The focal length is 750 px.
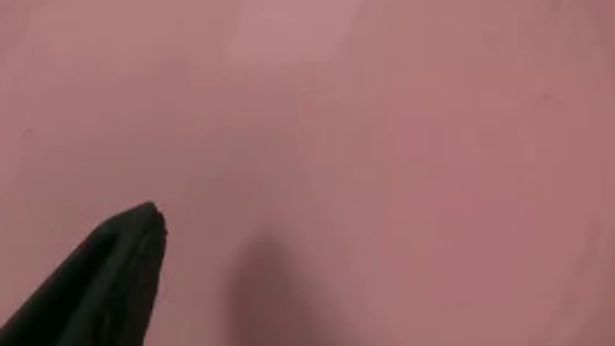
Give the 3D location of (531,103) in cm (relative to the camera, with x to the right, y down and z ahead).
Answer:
(4.3, -1.3, 14.2)

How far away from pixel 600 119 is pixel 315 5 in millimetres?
66

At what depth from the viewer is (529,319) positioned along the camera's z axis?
129 mm

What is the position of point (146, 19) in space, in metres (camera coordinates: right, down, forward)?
(-0.035, -0.034, 0.177)

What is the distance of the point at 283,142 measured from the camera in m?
0.16

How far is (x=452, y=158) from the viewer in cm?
14.6

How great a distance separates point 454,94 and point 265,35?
0.04 meters

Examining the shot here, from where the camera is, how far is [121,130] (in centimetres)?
17.0

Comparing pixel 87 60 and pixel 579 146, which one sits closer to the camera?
pixel 579 146

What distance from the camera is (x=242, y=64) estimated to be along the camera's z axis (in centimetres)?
16.8

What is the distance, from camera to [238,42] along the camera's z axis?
0.17m

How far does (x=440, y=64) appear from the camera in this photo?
15.3 cm

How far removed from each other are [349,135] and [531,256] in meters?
0.04

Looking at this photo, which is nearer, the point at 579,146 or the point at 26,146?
the point at 579,146

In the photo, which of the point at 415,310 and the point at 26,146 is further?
the point at 26,146

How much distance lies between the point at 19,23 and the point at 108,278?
0.319 ft

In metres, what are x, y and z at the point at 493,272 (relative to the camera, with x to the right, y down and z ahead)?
(0.034, 0.018, 0.136)

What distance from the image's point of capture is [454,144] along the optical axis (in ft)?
0.48

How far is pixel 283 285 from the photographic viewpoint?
147mm

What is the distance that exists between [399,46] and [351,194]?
0.107 ft
